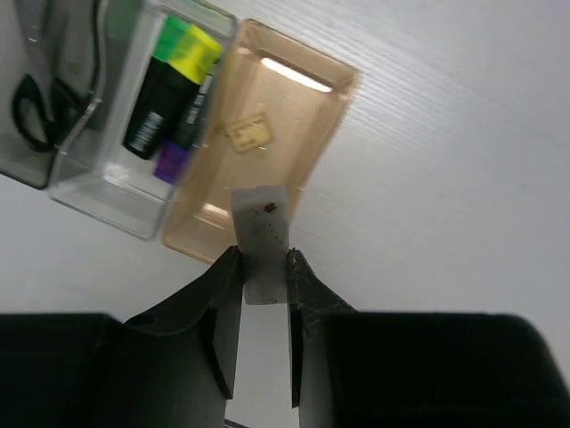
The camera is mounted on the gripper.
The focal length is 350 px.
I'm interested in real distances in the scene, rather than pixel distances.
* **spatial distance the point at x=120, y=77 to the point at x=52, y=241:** 6 inches
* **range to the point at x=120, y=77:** 11 inches
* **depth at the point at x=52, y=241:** 13 inches
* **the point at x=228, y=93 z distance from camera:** 10 inches
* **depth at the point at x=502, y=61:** 11 inches
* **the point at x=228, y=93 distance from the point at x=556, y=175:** 11 inches
